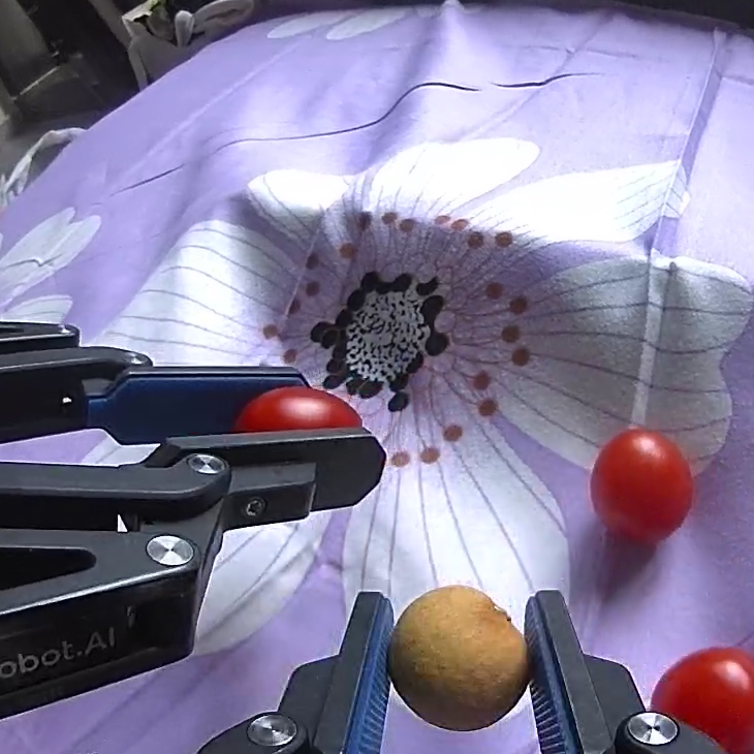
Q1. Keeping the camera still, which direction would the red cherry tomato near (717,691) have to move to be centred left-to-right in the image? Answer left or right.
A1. left

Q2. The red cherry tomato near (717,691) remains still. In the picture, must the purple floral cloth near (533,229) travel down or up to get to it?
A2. down

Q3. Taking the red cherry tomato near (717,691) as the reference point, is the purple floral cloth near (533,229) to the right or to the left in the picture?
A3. left

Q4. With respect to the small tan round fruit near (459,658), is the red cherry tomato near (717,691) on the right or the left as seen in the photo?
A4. right

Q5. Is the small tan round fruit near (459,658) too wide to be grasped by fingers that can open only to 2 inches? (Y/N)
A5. N

